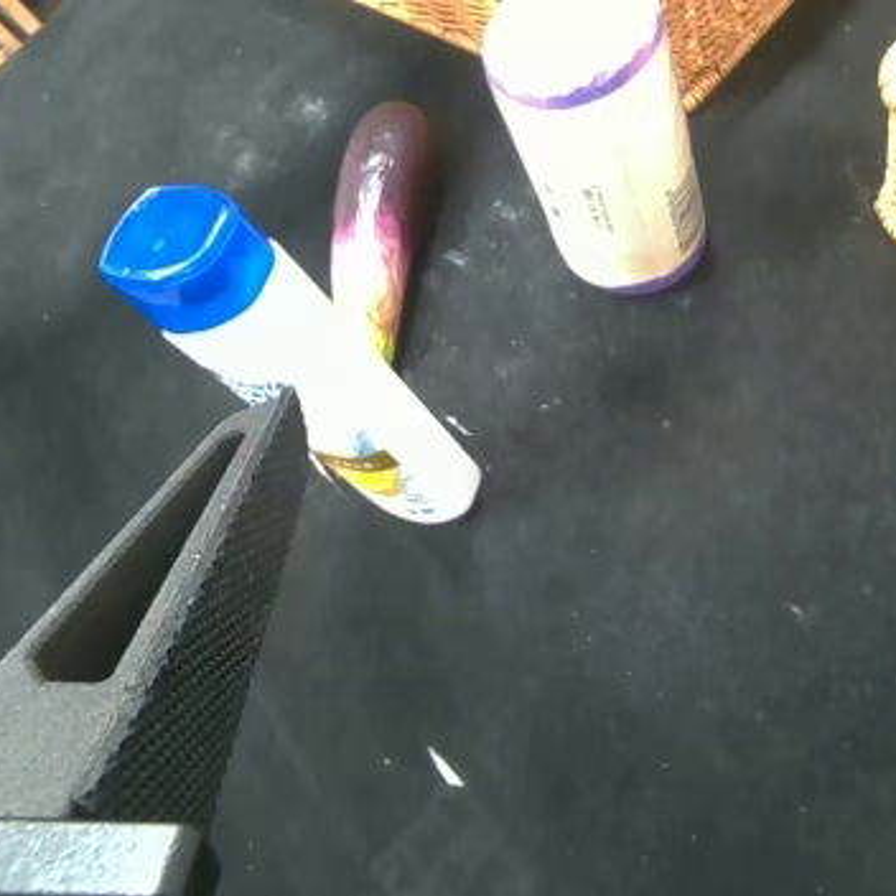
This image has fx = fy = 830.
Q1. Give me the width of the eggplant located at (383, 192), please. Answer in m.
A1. 0.041 meters

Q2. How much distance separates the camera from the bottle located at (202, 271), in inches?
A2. 8.2 inches

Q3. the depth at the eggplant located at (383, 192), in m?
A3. 0.394 meters

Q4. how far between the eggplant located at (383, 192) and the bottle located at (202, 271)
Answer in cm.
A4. 20.3 centimeters

